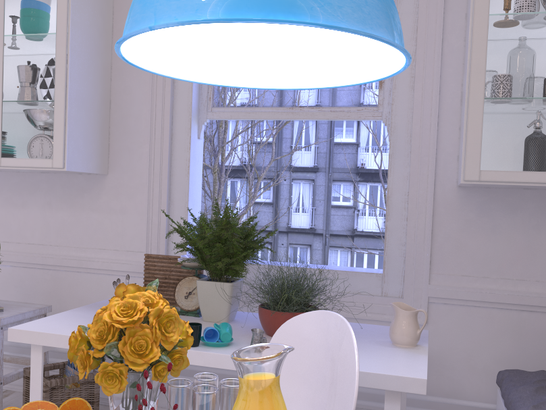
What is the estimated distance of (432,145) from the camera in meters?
2.78

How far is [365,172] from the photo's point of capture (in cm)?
620

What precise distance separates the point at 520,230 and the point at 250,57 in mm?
1768

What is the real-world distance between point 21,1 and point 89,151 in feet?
2.56

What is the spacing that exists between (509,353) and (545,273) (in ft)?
1.29

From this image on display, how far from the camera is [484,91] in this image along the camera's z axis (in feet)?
7.75

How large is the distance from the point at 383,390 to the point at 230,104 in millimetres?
1639

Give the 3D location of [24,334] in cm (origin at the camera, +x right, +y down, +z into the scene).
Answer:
(-92, 48, 218)

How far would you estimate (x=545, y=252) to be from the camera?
2671mm

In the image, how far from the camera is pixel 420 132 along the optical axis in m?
2.81

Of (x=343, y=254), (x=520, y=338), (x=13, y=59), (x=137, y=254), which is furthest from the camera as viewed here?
(x=343, y=254)

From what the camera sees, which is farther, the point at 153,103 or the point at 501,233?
the point at 153,103

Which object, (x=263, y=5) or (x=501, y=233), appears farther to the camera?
(x=501, y=233)

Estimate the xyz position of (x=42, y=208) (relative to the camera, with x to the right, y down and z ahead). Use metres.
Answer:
(-1.29, 0.02, 3.33)

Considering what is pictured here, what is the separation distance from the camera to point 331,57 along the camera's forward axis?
1.39 m

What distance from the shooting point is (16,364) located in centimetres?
337

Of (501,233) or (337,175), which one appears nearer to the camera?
(501,233)

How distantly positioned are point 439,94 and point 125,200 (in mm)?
1683

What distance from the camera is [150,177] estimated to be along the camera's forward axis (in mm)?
3148

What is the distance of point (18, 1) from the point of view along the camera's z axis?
2906mm

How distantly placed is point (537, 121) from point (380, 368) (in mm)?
1142

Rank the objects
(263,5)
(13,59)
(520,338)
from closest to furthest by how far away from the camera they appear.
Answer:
(263,5) → (520,338) → (13,59)

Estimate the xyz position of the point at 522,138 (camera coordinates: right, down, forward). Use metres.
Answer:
(0.95, -0.25, 2.33)
